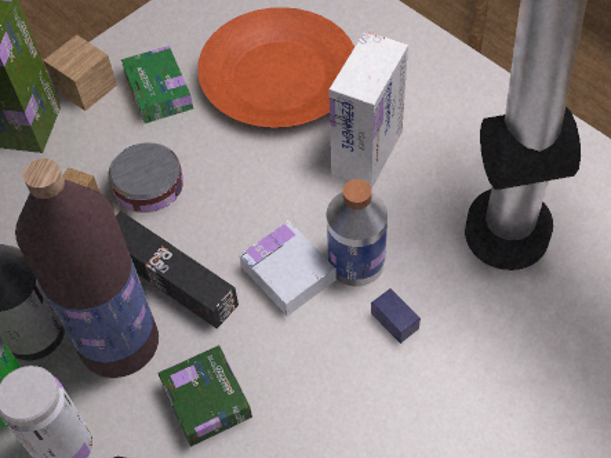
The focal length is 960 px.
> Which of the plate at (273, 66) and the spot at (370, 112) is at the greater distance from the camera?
The plate at (273, 66) is further.
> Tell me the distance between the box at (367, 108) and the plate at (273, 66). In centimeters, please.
approx 27.0 centimeters
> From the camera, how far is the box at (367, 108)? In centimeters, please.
Looks like 105.0 centimeters.
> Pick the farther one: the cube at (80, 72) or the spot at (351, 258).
My answer is the cube at (80, 72).
